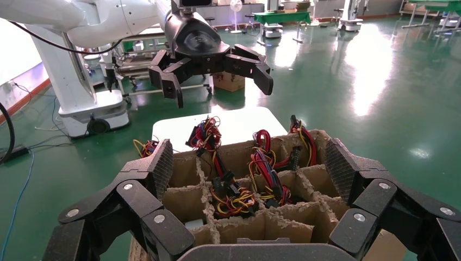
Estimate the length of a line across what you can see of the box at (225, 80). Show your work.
True span ≈ 47.7 cm
Opposite edges: (213, 78), (244, 85)
Apparent span = √((244 − 213)² + (85 − 78)²) = 32 px
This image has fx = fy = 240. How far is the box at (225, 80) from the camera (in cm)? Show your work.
Depth = focal length × true span ÷ apparent span = 240 × 47.7 ÷ 32 = 357.8 cm
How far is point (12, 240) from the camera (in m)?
1.55
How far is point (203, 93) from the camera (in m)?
3.40
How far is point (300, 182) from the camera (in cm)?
44.3
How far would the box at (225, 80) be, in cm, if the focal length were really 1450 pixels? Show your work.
Depth = focal length × true span ÷ apparent span = 1450 × 47.7 ÷ 32 = 2161.4 cm
